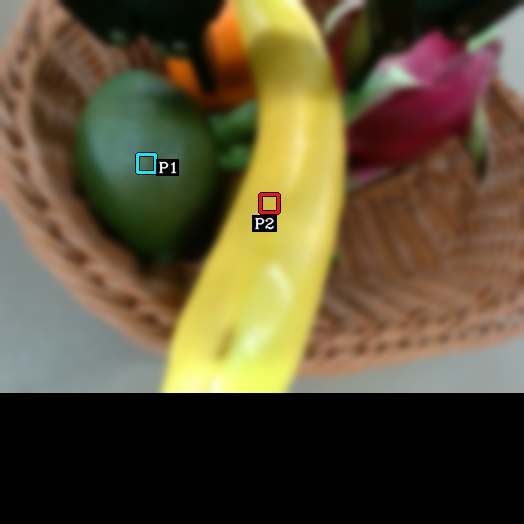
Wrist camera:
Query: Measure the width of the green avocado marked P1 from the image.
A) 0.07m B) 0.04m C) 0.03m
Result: A
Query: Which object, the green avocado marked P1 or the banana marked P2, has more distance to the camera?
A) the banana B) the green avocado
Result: B
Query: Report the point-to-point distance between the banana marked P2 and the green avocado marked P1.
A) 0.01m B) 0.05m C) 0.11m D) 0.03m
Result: B
